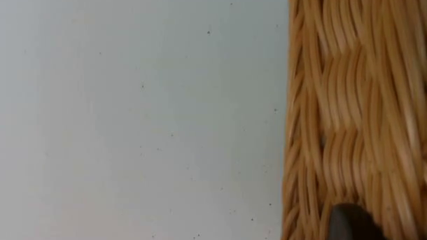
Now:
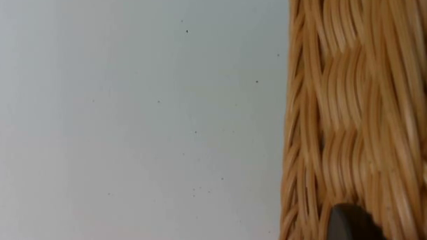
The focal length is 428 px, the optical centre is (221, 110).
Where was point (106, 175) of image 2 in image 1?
[47, 129]
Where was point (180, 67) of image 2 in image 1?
[127, 12]
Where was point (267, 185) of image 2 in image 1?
[223, 137]
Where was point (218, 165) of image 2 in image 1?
[170, 117]
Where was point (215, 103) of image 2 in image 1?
[167, 52]
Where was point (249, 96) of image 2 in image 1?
[203, 45]
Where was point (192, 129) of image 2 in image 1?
[141, 79]
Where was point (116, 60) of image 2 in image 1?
[54, 3]
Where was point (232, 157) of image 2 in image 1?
[185, 108]
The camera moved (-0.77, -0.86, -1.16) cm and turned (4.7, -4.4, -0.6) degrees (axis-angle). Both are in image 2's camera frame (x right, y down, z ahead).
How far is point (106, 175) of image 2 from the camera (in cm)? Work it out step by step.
Same point in image 1: (47, 129)
Lens distortion: small
Without the rotation = (47, 129) rotated by (-4.7, 4.4, 0.6) degrees = (83, 162)
Disparity in x = 83 - 106 = -23 px
Pixels from centre = 83 - 221 = -138 px
Depth = (focal length * move right - pixels from centre * move ahead) / disparity = (428 * (-0.77) - (-138) * (-1.16)) / (-23) = (-329.56 - 160.08) / (-23) = -489.64 / (-23) = 21.3 cm
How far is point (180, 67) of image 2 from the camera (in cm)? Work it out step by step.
Same point in image 1: (127, 12)
Lens distortion: small
Without the rotation = (127, 12) rotated by (-4.7, 4.4, 0.6) degrees = (163, 49)
Disparity in y = 49 - 67 = -18 px
Pixels from centre = 49 - 110 = -61 px
Depth = (focal length * move down - pixels from centre * move ahead) / disparity = (428 * (-0.86) - (-61) * (-1.16)) / (-18) = (-368.08 - 70.76) / (-18) = -438.84 / (-18) = 24.4 cm
